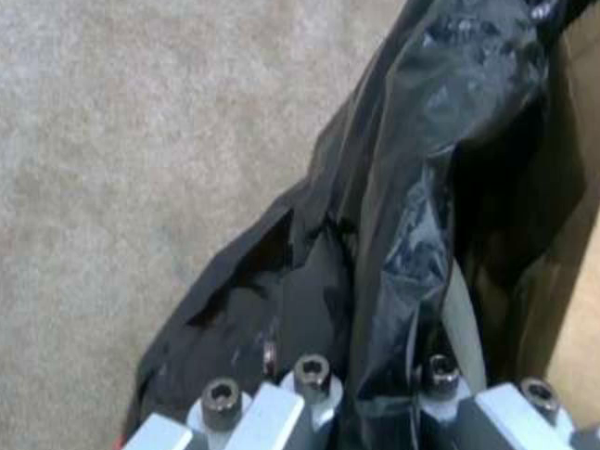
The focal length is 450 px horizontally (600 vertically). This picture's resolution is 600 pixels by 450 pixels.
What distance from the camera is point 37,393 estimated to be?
447 millimetres

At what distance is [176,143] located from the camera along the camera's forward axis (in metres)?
0.63

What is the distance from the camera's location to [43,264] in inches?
19.65

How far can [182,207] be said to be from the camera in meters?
0.59

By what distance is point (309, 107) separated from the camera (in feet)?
2.50

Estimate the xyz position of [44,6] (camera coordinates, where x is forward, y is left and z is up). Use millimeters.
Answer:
(638, 349, 224)

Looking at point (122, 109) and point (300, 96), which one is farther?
point (300, 96)

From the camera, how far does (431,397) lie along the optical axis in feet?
0.30

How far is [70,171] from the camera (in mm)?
556

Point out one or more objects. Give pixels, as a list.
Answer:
- crinkly black bag (436, 114)

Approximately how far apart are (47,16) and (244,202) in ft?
1.07

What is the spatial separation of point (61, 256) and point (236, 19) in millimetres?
420

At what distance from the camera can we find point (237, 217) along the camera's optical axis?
62.5 centimetres

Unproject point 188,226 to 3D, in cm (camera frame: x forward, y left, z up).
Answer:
(58.8, 14.2, -0.2)

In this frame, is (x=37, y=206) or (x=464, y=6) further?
(x=37, y=206)

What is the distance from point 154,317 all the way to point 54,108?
244 millimetres

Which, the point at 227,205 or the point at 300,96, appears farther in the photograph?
the point at 300,96

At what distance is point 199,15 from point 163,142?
0.21 metres
